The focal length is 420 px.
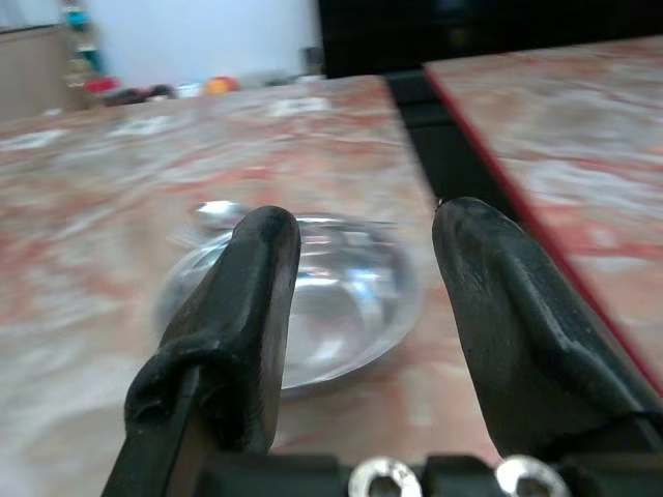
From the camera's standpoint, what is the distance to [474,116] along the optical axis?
58.6cm

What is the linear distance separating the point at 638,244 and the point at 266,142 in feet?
1.477

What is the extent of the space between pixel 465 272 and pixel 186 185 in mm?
446

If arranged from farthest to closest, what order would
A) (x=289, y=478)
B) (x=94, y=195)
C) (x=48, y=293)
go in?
(x=94, y=195) > (x=48, y=293) > (x=289, y=478)

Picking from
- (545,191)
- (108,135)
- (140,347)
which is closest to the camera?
(140,347)

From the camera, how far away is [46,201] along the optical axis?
47.5 centimetres

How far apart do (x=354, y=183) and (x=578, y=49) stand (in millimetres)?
810

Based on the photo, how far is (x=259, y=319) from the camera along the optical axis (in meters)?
0.061

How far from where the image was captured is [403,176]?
45.8 centimetres

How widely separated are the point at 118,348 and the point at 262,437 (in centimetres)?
23.5

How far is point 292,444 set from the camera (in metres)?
0.199

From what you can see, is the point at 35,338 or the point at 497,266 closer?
the point at 497,266

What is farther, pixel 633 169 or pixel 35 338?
pixel 633 169

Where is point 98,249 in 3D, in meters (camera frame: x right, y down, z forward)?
(-0.207, 0.003, 0.374)

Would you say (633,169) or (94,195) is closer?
(633,169)

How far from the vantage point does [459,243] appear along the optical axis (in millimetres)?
86

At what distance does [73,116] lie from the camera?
0.868m

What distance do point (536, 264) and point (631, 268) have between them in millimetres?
274

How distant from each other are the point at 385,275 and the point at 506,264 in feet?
0.677

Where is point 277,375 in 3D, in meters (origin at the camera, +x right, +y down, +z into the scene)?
(-0.009, 0.022, 0.070)

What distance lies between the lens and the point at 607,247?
0.993ft

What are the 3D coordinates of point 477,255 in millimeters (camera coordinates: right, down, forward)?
(27, 2, 77)

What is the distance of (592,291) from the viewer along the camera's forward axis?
267 millimetres
